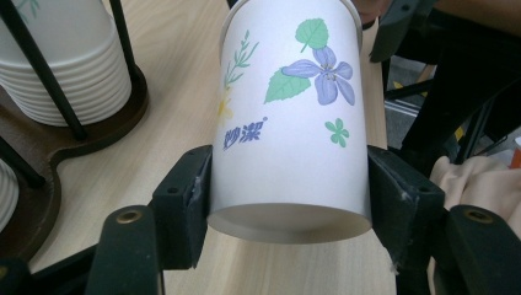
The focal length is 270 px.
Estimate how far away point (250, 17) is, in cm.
8.7
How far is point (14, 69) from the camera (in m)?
0.14
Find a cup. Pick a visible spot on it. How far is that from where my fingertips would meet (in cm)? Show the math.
Where the fingertips would meet: pixel (283, 165), depth ≈ 11.4 cm
Cup: pixel (290, 188), depth ≈ 6.5 cm
Forward = object depth − fingertip depth = 6.5 − 11.4 = -4.9 cm
Right of the fingertips ≈ -0.2 cm
Down from the fingertips ≈ 0.3 cm
Straight-line distance = √(forward² + right² + down²) = √((-4.9)² + (-0.2)² + 0.3²) = 4.9 cm
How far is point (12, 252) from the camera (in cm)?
13.6
